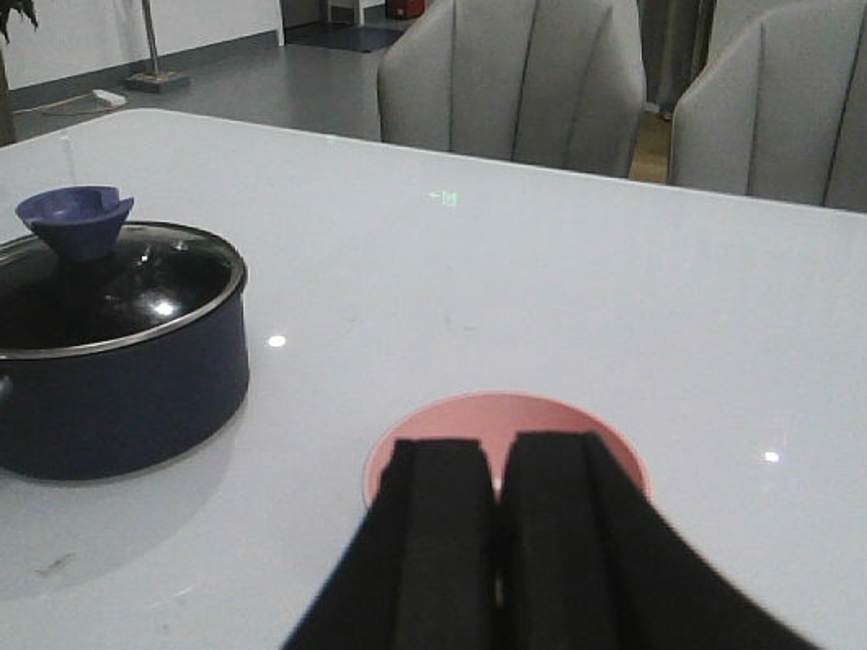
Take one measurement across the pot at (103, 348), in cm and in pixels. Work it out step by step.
True size ≈ 16.7 cm
Edge pixels: (104, 188), (104, 476)
Apparent size = 476 - 188 = 288 px
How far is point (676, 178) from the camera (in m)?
1.193
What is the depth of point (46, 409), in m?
0.419
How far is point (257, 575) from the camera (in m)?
0.395
